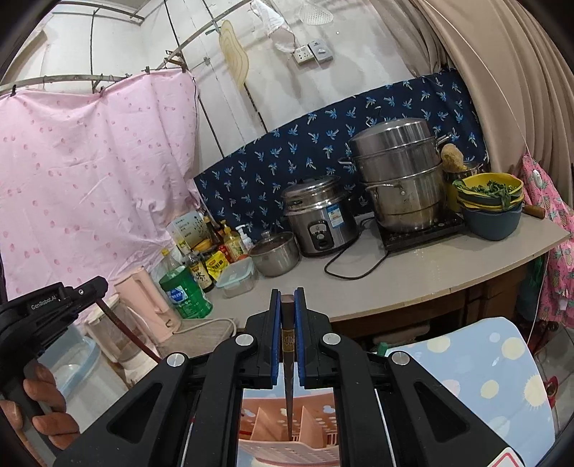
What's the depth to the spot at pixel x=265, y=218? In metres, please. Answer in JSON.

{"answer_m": 1.151}

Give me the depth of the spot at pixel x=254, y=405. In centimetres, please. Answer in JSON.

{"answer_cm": 23.4}

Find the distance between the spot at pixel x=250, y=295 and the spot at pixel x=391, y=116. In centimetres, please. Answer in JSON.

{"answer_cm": 90.0}

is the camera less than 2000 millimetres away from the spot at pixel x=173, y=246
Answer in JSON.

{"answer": true}

